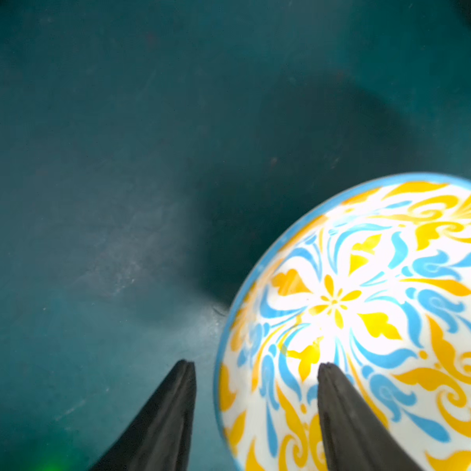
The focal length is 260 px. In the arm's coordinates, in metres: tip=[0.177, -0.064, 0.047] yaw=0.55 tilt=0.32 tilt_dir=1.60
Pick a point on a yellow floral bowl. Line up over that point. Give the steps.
Yellow floral bowl: at (401, 287)
Spot straight below the gripper: (255, 363)
Gap right in the image: about 0.074 m
Gap up in the image: about 0.017 m
Image right, in the arm's axes = (cos(yaw), sin(yaw)) = (cos(0.55), sin(0.55)) = (0.853, 0.523)
Image up, in the arm's axes = (-sin(yaw), cos(yaw)) = (-0.523, 0.853)
Move = gap right * image right + gap up * image up = 0.074 * (0.853, 0.523) + 0.017 * (-0.523, 0.853) = (0.054, 0.053) m
New position = tip + move = (0.177, -0.064) + (0.054, 0.053) = (0.231, -0.011) m
Distance to move = sqrt(0.054^2 + 0.053^2) = 0.076 m
Lined up before the move (within 0.02 m)? 0.076 >= 0.02, so no
